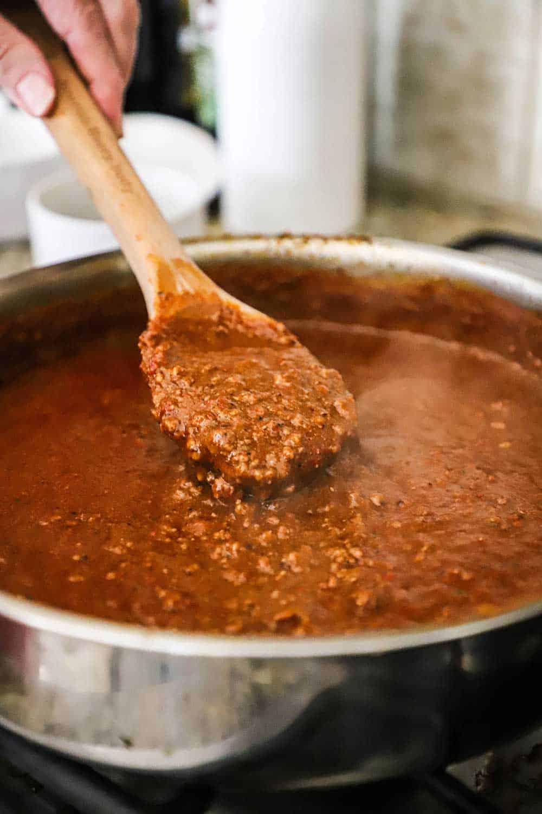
| the spoon handle camera range (centimetres) | 60.4 |
| the wooden spoon camera range (centimetres) | 59.8 |
| the spot at 138,236 camera range (centimetres) | 59.8 |
| the spot at 415,326 camera range (centimetres) | 67.6 |
| the spot at 418,587 camera range (centimetres) | 49.9 |
| the spot at 335,278 camera range (centimetres) | 66.0 |
